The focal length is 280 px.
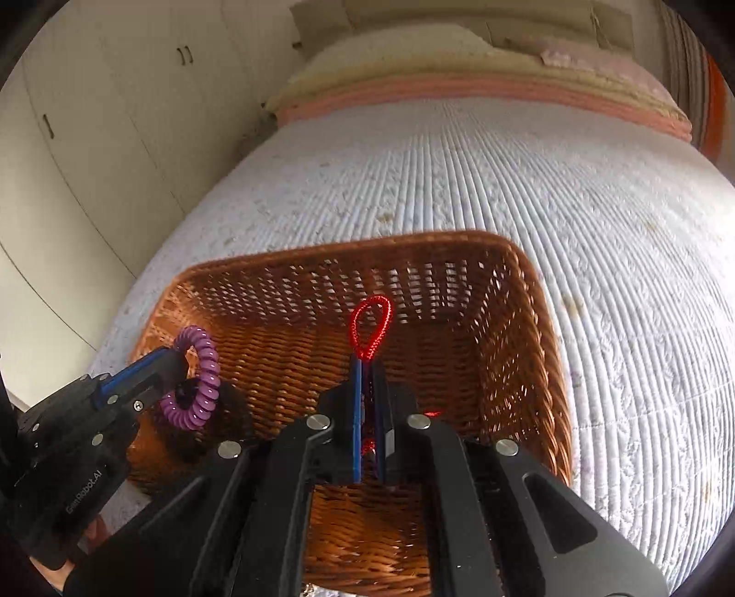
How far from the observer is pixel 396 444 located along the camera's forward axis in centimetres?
7.3

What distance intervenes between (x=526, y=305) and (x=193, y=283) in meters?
0.261

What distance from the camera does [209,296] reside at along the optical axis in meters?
0.232

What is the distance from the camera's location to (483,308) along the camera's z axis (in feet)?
0.561

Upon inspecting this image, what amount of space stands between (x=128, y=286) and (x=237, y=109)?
1221mm

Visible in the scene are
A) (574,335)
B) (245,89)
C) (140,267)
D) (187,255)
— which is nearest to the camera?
(574,335)

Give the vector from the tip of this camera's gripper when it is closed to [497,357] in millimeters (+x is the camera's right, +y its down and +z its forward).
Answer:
(73, -3, 18)

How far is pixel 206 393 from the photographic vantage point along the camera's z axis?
111mm

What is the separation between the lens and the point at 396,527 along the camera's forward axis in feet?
0.379

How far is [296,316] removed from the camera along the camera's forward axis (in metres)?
0.222

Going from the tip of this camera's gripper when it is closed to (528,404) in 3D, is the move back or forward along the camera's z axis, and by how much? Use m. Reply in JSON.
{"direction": "back", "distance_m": 0.024}

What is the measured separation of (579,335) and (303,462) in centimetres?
20.9

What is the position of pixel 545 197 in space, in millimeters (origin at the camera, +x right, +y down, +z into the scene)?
(220, -126, 282)

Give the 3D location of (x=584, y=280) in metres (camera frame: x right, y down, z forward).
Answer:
(0.194, -0.017, 0.198)

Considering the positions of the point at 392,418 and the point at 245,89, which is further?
the point at 245,89

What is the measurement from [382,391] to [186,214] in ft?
4.687

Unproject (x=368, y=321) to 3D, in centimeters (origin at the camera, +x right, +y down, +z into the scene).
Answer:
(0.1, 1.6, 20.8)

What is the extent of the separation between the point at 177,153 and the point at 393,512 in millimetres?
1518

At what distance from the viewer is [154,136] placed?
0.846 m

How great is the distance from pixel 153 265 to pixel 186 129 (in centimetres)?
112.8

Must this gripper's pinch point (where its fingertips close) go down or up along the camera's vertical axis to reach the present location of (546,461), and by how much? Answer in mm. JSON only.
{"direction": "down", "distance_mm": 27}

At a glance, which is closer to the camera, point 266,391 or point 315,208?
point 266,391

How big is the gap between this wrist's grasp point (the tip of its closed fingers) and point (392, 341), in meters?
0.068

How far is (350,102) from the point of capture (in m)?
0.784

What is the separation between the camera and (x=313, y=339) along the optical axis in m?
0.212

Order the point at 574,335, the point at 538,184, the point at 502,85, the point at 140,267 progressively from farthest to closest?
the point at 140,267 → the point at 502,85 → the point at 538,184 → the point at 574,335

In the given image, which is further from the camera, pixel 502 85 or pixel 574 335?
pixel 502 85
